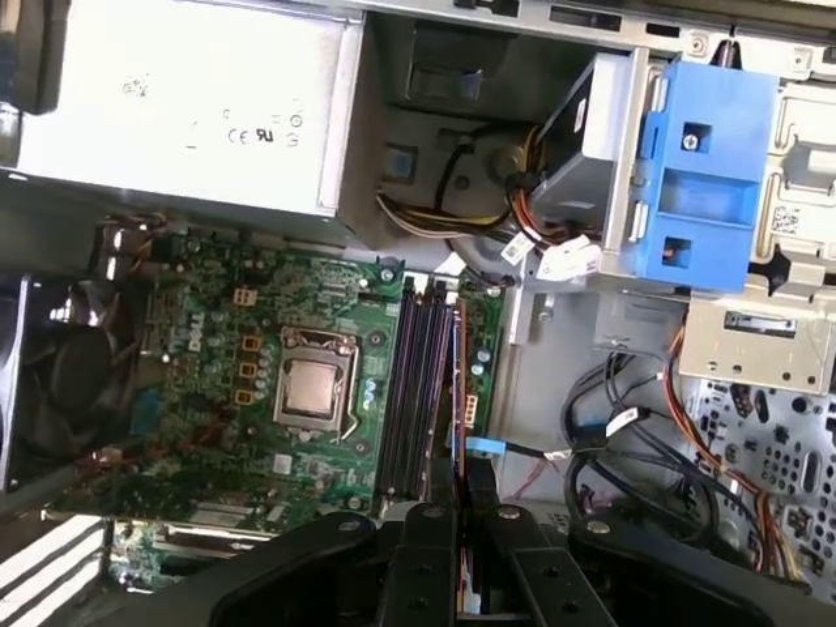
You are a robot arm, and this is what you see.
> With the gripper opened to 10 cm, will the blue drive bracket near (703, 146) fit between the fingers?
Yep
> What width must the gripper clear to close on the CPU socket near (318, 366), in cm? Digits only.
5.0
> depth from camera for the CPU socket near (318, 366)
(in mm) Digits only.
346
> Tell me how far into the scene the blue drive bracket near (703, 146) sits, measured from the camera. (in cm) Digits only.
19.4
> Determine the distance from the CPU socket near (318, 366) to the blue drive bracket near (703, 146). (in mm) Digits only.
251
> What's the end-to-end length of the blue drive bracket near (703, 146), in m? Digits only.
0.082
